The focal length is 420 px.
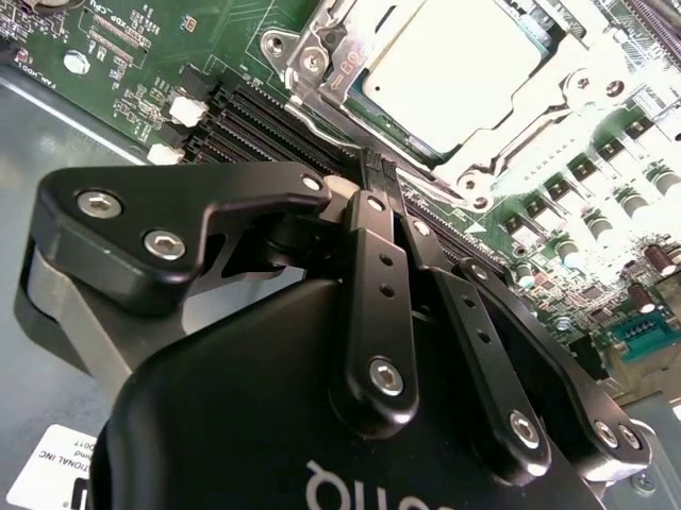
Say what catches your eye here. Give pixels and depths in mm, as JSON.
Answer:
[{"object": "motherboard", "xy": [161, 74], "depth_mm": 145}]

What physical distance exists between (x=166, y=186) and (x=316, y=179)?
0.05 m

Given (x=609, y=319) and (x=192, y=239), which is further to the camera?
(x=609, y=319)

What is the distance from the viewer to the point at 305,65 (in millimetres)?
134

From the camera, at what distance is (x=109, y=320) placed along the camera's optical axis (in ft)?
0.23

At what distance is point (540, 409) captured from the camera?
10.1 cm

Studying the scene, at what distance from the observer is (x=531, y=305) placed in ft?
0.66

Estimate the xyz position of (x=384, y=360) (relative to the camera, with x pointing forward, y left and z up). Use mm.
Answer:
(72, -8, -18)

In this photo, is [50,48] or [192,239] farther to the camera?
[50,48]

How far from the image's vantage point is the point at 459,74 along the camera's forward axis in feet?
0.43

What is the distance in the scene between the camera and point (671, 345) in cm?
19.1

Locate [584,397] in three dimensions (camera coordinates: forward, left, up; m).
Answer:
(0.096, -0.057, -0.033)

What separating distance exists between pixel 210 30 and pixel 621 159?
14.5 cm

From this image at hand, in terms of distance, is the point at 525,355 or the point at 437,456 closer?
the point at 437,456

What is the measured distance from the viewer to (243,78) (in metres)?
0.14

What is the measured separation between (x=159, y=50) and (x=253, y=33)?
0.03m

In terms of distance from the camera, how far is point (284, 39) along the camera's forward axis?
134mm

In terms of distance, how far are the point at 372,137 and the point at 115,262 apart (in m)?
0.10
